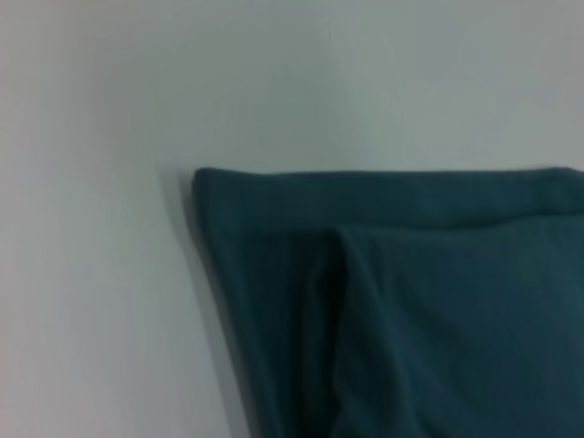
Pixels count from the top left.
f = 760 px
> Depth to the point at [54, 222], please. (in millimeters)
208 millimeters.
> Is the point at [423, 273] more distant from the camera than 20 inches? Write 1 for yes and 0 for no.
0
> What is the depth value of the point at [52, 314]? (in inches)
Looks like 7.7 inches.
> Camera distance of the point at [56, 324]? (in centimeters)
Looks like 19.6 centimeters.
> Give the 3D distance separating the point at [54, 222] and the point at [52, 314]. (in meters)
Best guess: 0.027 meters.
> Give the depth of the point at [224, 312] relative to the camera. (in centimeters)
About 22.3 centimeters from the camera.
